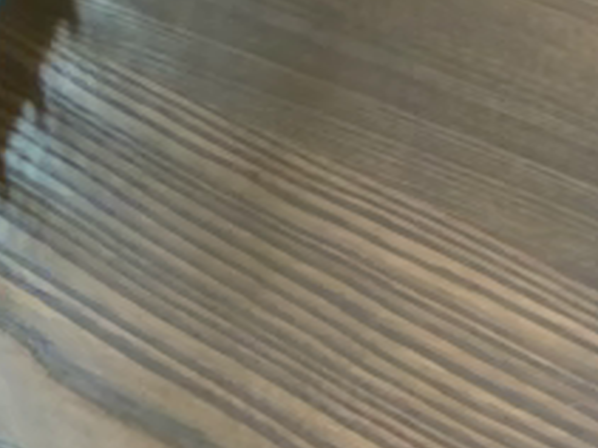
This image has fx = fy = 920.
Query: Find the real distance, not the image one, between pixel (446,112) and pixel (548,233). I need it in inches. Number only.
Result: 2.5
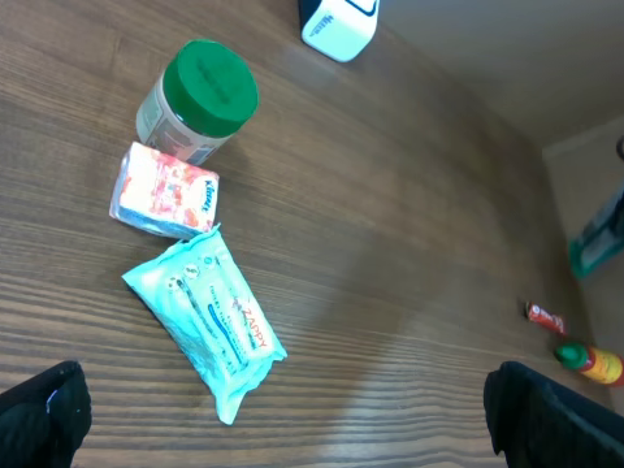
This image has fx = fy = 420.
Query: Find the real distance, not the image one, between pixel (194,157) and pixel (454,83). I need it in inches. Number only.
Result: 25.1
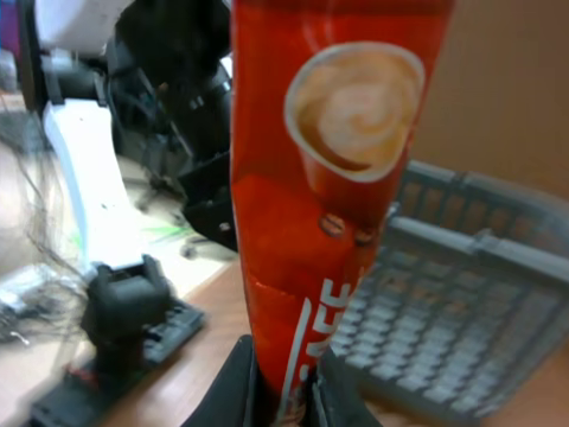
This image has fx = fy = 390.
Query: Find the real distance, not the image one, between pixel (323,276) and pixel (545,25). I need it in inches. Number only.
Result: 31.2
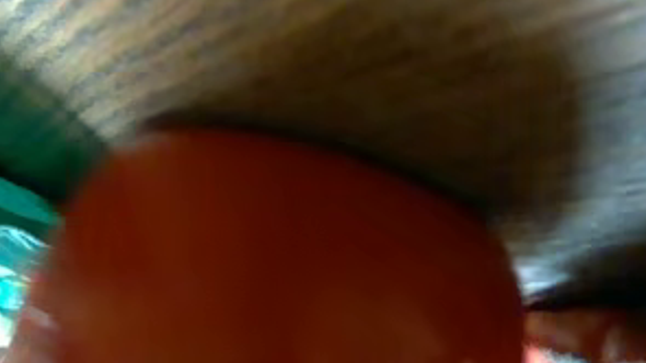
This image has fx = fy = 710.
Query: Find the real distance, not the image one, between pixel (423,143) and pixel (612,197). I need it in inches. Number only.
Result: 0.7
